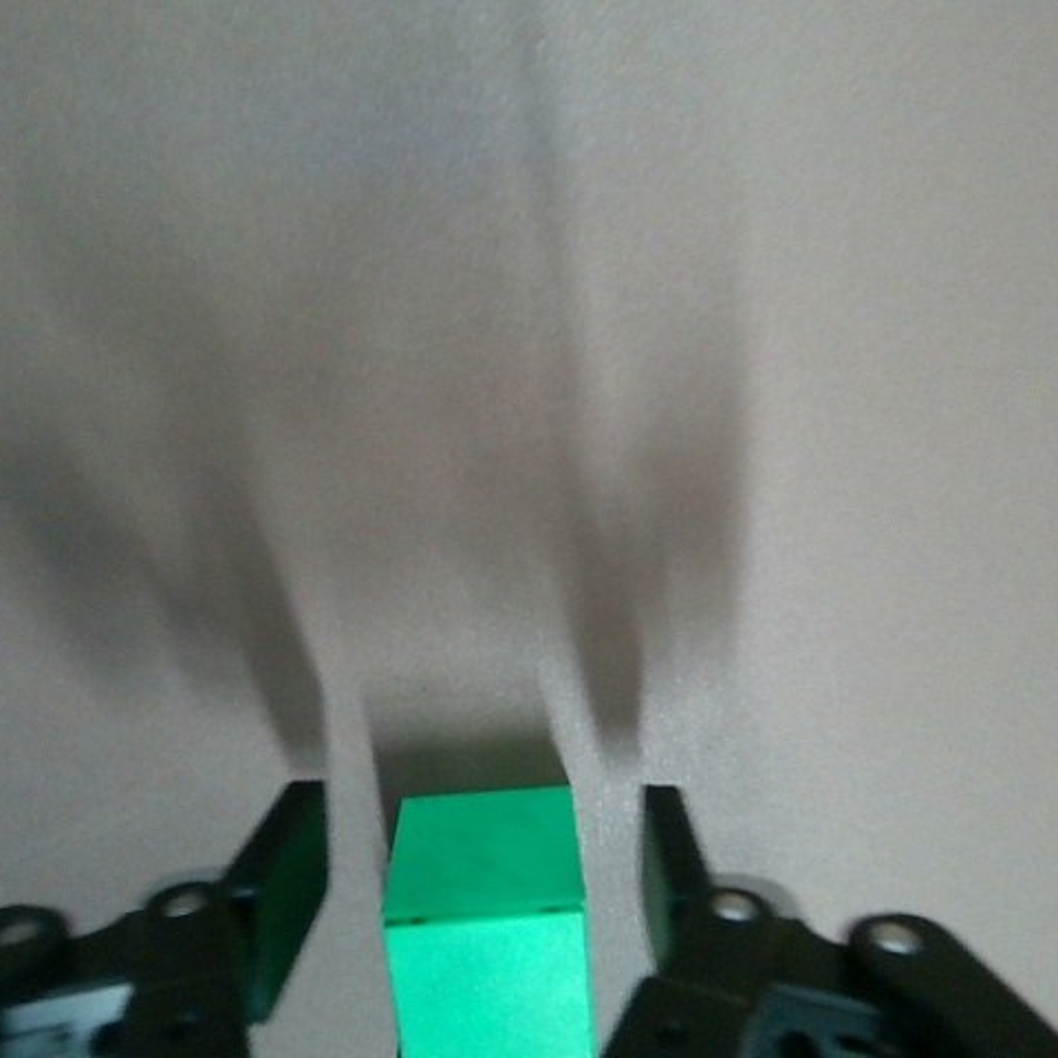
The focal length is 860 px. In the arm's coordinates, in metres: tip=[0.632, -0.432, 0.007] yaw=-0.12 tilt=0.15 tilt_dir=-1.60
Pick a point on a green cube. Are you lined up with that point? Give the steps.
Green cube: pixel (483, 929)
Where the gripper would land: (484, 861)
Gap right in the image: about 0.002 m
Gap up in the image: about 0.008 m (measured in the arm's xy plane; from this camera angle, the point appears below the landing spot)
Image right, in the arm's axes = (cos(yaw), sin(yaw)) = (cos(-0.12), sin(-0.12)) = (0.993, -0.120)
Image up, in the arm's axes = (-sin(yaw), cos(yaw)) = (0.120, 0.993)
Move = gap right * image right + gap up * image up = 0.002 * (0.993, -0.120) + 0.008 * (0.120, 0.993) = (0.003, 0.008) m
Target = tip + move = (0.632, -0.432) + (0.003, 0.008) = (0.635, -0.424) m
Length of the move = sqrt(0.003^2 + 0.008^2) = 0.009 m
Lined up (within 0.02 m)? 0.009 < 0.02, so yes
